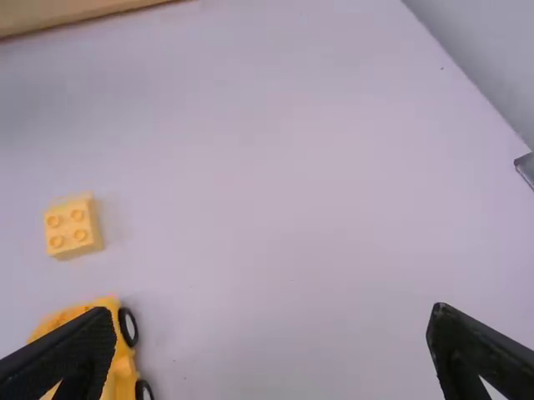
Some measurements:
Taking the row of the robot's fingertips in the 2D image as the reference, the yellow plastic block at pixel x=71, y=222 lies above it.
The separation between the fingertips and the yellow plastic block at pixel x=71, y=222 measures 207 millimetres.
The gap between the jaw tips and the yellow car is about 148 millimetres.
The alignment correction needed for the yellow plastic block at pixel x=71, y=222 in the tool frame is 147 millimetres to the left and 45 millimetres down.
